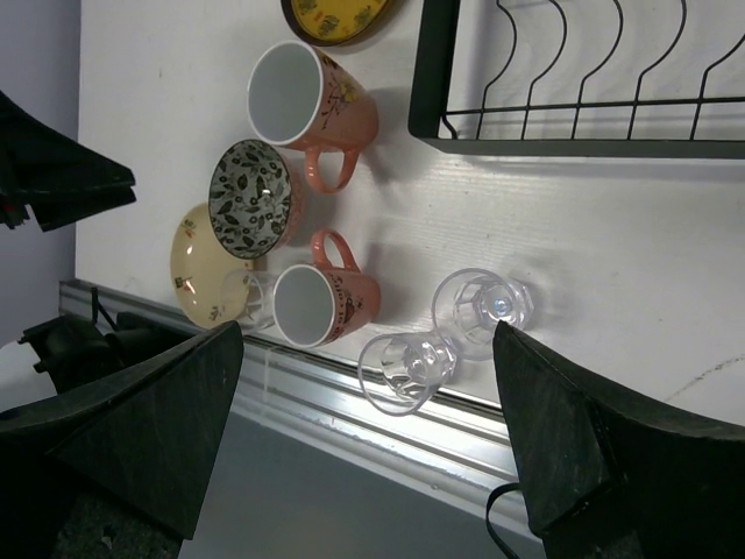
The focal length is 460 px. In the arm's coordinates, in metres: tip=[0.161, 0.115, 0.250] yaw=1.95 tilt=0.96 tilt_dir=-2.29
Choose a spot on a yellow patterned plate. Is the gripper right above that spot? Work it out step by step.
Yellow patterned plate: at (321, 22)
Going straight down, the gripper lands at: (549, 284)
Gap right in the image ≈ -0.222 m
Gap up in the image ≈ 0.254 m
Image right, in the arm's axes = (cos(yaw), sin(yaw)) = (cos(1.95), sin(1.95)) = (-0.370, 0.929)
Image up, in the arm's axes = (-sin(yaw), cos(yaw)) = (-0.929, -0.370)
Move = gap right × image right + gap up × image up = -0.222 × (-0.370, 0.929) + 0.254 × (-0.929, -0.370) = (-0.154, -0.300) m
Goal = tip + move = (0.161, 0.115) + (-0.154, -0.300) = (0.007, -0.185) m
Length of the move = √((-0.154)² + (-0.300)²) = 0.337 m
Lined up (within 0.02 m)? 0.337 ≥ 0.02, so no
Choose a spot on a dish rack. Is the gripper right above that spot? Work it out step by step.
Dish rack: at (601, 78)
Going straight down, the gripper lands at: (549, 284)
Gap right in the image ≈ 0.035 m
Gap up in the image ≈ 0.147 m
Image right, in the arm's axes = (cos(yaw), sin(yaw)) = (cos(1.95), sin(1.95)) = (-0.370, 0.929)
Image up, in the arm's axes = (-sin(yaw), cos(yaw)) = (-0.929, -0.370)
Move = gap right × image right + gap up × image up = 0.035 × (-0.370, 0.929) + 0.147 × (-0.929, -0.370) = (-0.150, -0.022) m
Goal = tip + move = (0.161, 0.115) + (-0.150, -0.022) = (0.011, 0.093) m
Length of the move = √((-0.150)² + (-0.022)²) = 0.152 m
Lined up (within 0.02 m)? 0.152 ≥ 0.02, so no
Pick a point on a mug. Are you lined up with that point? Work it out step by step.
Mug: at (293, 76)
Going straight down, the gripper lands at: (549, 284)
Gap right in the image ≈ -0.191 m
Gap up in the image ≈ 0.173 m
Image right, in the arm's axes = (cos(yaw), sin(yaw)) = (cos(1.95), sin(1.95)) = (-0.370, 0.929)
Image up, in the arm's axes = (-sin(yaw), cos(yaw)) = (-0.929, -0.370)
Move = gap right × image right + gap up × image up = -0.191 × (-0.370, 0.929) + 0.173 × (-0.929, -0.370) = (-0.090, -0.241) m
Goal = tip + move = (0.161, 0.115) + (-0.090, -0.241) = (0.071, -0.126) m
Length of the move = √((-0.090)² + (-0.241)²) = 0.257 m
Lined up (within 0.02 m)? 0.257 ≥ 0.02, so no
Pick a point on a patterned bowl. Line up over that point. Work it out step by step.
Patterned bowl: at (257, 197)
Going straight down, the gripper lands at: (549, 284)
Gap right in the image ≈ -0.267 m
Gap up in the image ≈ 0.079 m
Image right, in the arm's axes = (cos(yaw), sin(yaw)) = (cos(1.95), sin(1.95)) = (-0.370, 0.929)
Image up, in the arm's axes = (-sin(yaw), cos(yaw)) = (-0.929, -0.370)
Move = gap right × image right + gap up × image up = -0.267 × (-0.370, 0.929) + 0.079 × (-0.929, -0.370) = (0.025, -0.277) m
Goal = tip + move = (0.161, 0.115) + (0.025, -0.277) = (0.186, -0.162) m
Length of the move = √(0.025² + (-0.277)²) = 0.278 m
Already lined up (within 0.02 m)? 0.278 ≥ 0.02, so no
